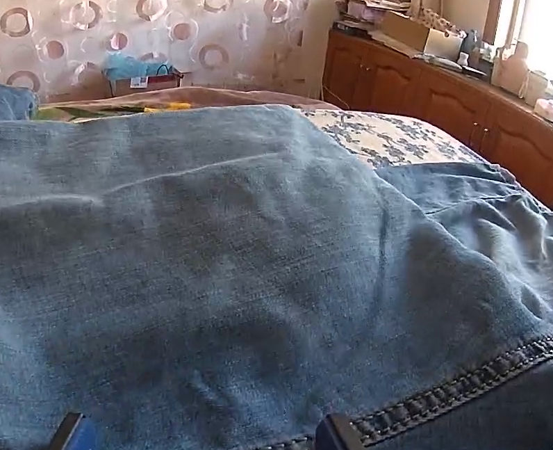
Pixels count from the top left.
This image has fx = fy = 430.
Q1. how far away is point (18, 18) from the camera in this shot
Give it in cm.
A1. About 150.2 cm.

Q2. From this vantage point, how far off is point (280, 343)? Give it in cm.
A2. I'd say 13.9 cm.

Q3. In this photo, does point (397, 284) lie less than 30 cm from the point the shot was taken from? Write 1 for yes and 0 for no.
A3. 1

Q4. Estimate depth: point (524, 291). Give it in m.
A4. 0.229 m, roughly.

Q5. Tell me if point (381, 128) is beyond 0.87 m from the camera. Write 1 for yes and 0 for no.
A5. 0

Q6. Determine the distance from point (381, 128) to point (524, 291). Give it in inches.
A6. About 12.2 in apart.

